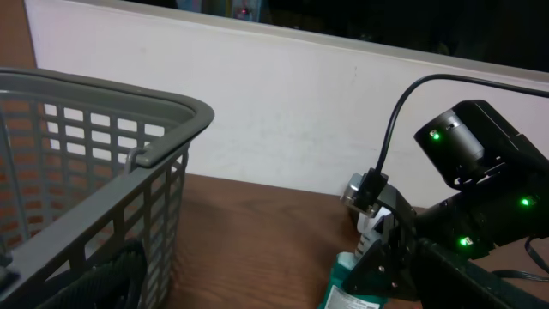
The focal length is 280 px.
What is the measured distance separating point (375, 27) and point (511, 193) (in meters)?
0.51

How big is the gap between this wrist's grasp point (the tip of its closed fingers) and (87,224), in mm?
95

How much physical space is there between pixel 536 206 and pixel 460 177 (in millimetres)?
57

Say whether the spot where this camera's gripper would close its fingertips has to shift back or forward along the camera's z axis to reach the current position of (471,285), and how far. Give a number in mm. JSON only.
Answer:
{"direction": "back", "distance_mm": 28}

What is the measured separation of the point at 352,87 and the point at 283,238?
0.36 meters

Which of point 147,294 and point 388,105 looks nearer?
point 147,294

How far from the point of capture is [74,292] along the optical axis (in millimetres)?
66

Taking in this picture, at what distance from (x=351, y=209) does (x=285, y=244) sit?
221 mm

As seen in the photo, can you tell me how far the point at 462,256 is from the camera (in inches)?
9.97

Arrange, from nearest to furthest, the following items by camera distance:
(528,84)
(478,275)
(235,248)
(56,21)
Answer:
(478,275) < (235,248) < (56,21) < (528,84)

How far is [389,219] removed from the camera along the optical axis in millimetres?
322

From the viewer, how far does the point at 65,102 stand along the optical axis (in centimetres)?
33.3

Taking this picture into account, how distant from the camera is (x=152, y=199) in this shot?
0.756 ft

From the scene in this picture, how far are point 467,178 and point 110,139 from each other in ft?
1.33

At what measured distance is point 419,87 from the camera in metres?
0.62

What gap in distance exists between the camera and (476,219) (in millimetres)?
245

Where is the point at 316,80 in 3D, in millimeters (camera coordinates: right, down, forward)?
(88, -167, 624)

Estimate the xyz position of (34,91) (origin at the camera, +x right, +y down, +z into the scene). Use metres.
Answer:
(-0.291, -0.076, 0.331)

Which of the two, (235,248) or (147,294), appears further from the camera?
(235,248)

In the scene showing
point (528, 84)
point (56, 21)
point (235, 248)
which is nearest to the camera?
point (235, 248)

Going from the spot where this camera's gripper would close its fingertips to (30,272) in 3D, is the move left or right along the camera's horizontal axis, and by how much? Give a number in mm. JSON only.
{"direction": "left", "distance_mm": 92}

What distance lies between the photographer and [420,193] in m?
0.73

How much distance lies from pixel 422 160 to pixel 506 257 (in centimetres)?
26.8

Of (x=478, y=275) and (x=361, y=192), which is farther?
(x=361, y=192)

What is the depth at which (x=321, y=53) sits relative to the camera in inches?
23.75

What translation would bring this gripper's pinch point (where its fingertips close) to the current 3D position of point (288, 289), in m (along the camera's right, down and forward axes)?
(0.019, 0.178, 0.342)

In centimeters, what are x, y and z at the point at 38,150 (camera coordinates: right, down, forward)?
(-30.5, -0.5, 35.1)
